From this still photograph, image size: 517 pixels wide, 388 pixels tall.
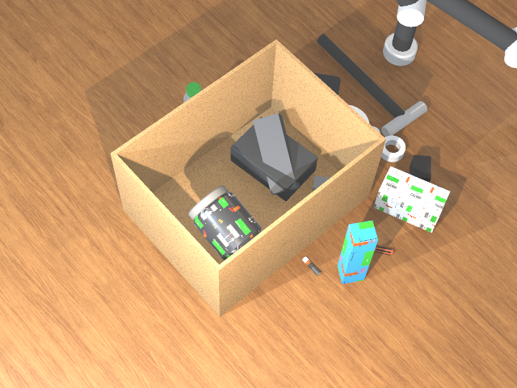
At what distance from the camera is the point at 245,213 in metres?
1.49

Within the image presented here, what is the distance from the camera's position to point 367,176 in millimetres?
1674

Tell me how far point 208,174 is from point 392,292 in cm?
44.2

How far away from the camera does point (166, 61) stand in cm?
192.6

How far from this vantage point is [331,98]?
64.57 inches

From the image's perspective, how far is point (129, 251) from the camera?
1.70 metres

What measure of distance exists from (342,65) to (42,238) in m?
0.74

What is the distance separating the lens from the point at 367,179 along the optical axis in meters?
1.68

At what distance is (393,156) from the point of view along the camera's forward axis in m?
1.80

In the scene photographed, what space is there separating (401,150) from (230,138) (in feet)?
1.18

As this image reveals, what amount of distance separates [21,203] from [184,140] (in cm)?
35.7

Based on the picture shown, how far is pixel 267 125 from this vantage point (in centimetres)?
174.3

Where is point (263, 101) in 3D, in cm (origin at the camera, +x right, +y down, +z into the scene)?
(1.1, -19.5, 182.9)

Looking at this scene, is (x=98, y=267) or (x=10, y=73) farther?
(x=10, y=73)

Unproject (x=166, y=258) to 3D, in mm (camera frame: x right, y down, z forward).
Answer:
(-179, 126, 1698)

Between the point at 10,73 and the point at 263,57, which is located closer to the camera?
the point at 263,57

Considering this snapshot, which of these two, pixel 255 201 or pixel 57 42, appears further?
pixel 57 42
